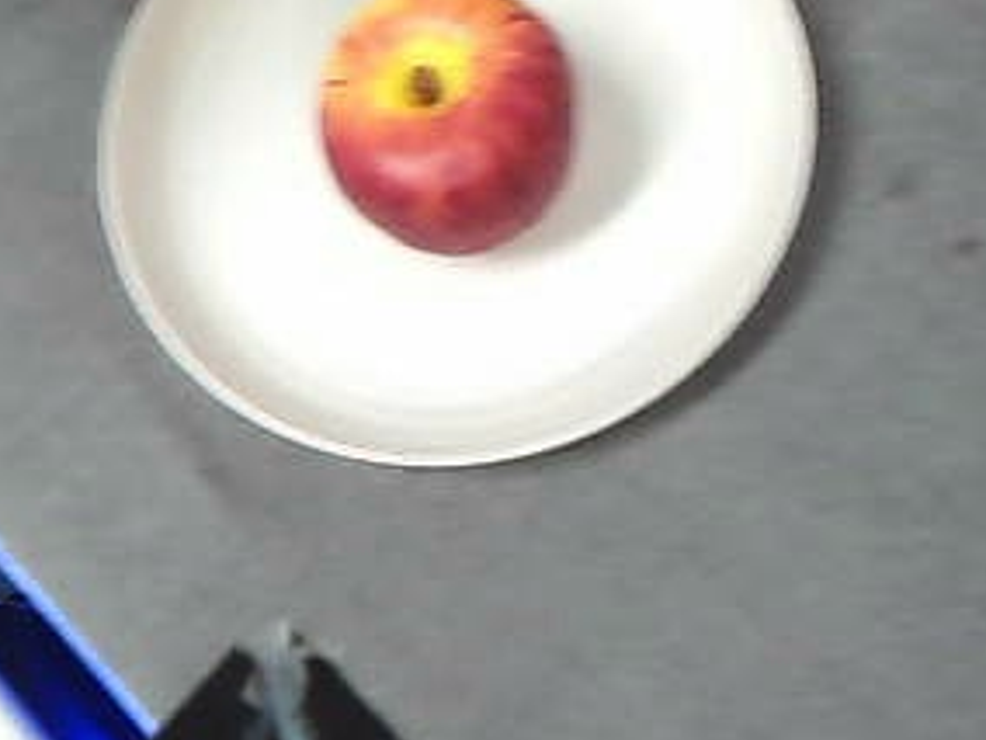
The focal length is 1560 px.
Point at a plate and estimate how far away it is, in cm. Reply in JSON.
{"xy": [300, 283], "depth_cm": 46.0}
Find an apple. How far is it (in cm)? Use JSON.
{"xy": [446, 112], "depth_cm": 40.5}
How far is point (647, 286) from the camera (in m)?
0.439
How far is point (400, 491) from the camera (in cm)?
44.4
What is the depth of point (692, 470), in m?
0.433
